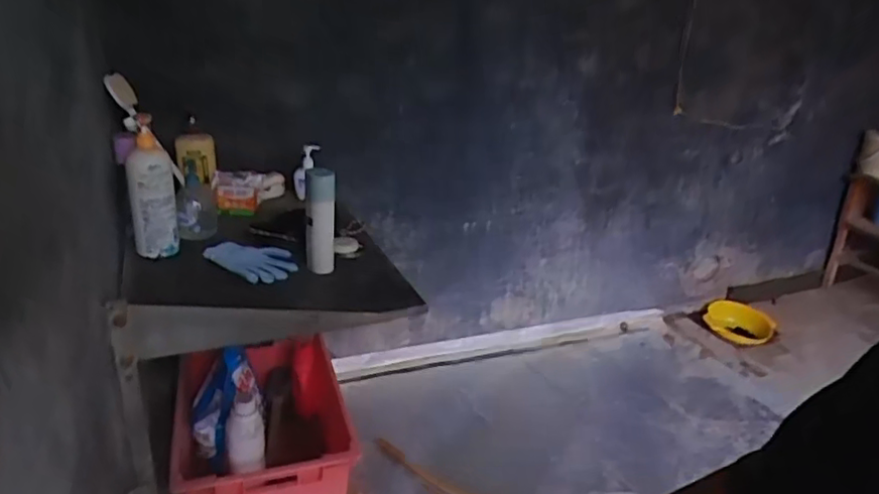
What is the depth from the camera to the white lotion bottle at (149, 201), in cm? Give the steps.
Edges: (146, 126), (156, 258)
Physical size parallel to the image plane ~ 25.2 cm
Size in the image = sqrt((156 - 146)**2 + (258 - 126)**2) = 132 px
Focal length ~ 630 px
Distance = focal length * physical size / size in the image = 630 * 25.2 / 132 = 120.3 cm
